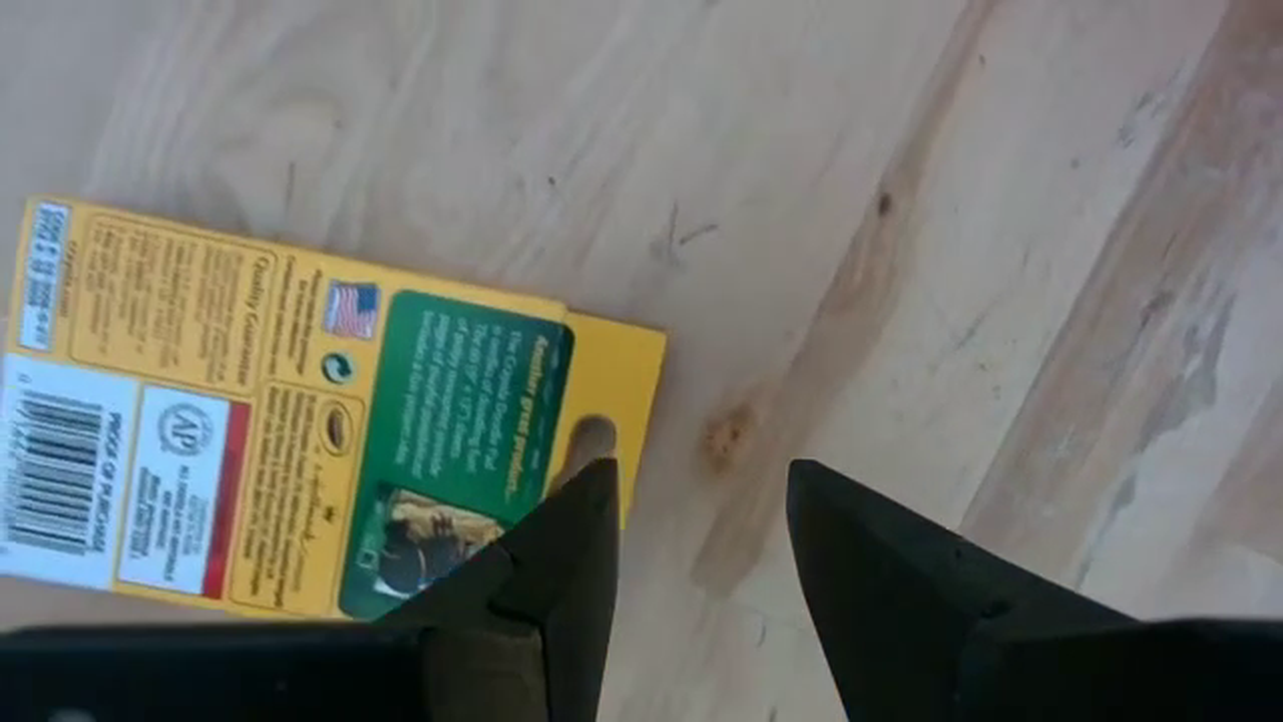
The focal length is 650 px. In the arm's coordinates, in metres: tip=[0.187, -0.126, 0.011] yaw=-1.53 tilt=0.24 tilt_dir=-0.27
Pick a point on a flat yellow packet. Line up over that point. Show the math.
Flat yellow packet: pixel (301, 442)
Where the gripper would land: (686, 442)
Error right in the image ≈ -0.073 m
Error up in the image ≈ 0.005 m
Image right, in the arm's axes = (cos(yaw), sin(yaw)) = (cos(-1.53), sin(-1.53)) = (0.041, -0.999)
Image up, in the arm's axes = (-sin(yaw), cos(yaw)) = (0.999, 0.041)
Move = error right * image right + error up * image up = -0.073 * (0.041, -0.999) + 0.005 * (0.999, 0.041) = (0.002, 0.073) m
Target = tip + move = (0.187, -0.126) + (0.002, 0.073) = (0.189, -0.053) m
Length of the move = sqrt(0.002^2 + 0.073^2) = 0.073 m
Lined up before moving (within 0.02 m)? 0.073 >= 0.02, so no
